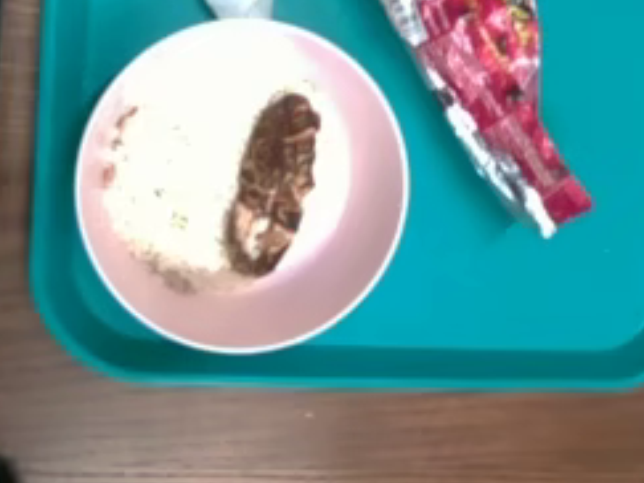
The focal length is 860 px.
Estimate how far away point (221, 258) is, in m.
0.338
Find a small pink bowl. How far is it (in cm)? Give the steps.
Pixel: (250, 319)
Edges: (123, 304), (360, 68)
Size in pixels = √((360 − 123)² + (304 − 68)²) = 334 px
True size ≈ 12.2 cm
Depth = focal length × true size / size in pixels = 860 × 12.2 / 334 = 31.4 cm
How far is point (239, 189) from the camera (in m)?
0.336
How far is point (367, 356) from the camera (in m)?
0.374
